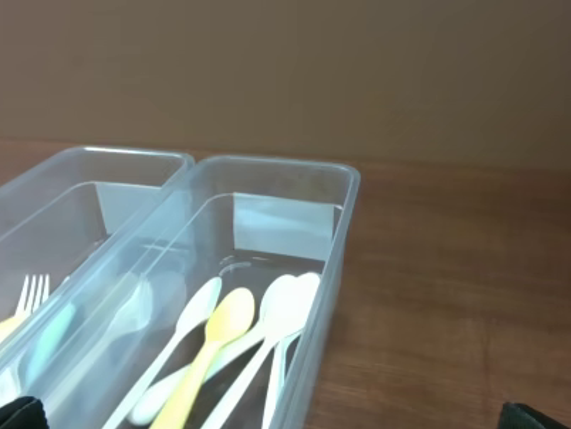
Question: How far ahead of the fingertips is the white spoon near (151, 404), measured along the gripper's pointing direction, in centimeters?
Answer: The white spoon near (151, 404) is 15.3 cm ahead.

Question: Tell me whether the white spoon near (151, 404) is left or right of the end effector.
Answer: Left, as far as I can tell.

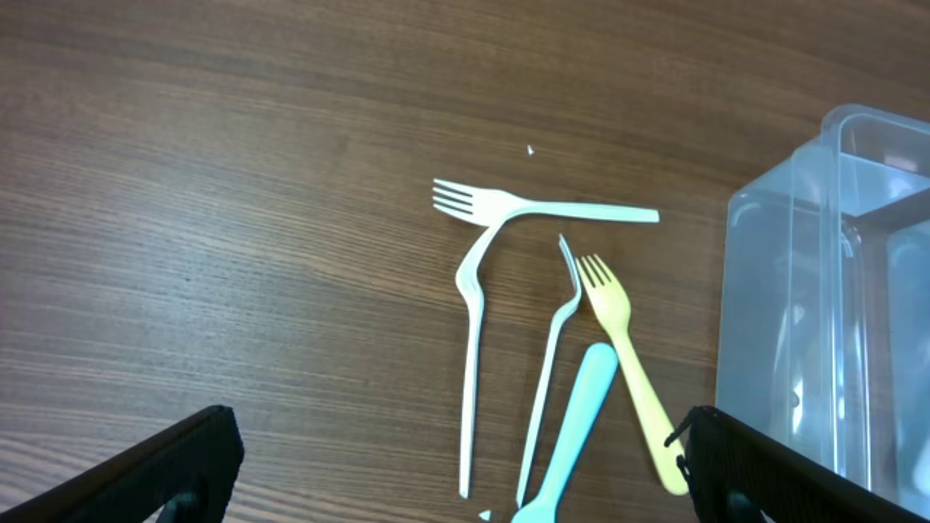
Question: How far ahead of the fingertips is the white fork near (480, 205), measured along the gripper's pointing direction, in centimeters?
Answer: The white fork near (480, 205) is 23.8 cm ahead.

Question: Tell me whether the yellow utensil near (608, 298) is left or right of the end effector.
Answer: Right, as far as I can tell.

